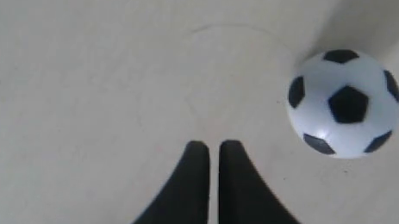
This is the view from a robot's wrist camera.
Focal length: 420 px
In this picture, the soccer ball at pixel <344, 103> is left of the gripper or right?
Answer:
right
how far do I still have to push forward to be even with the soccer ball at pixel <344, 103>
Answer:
around 0.4 in
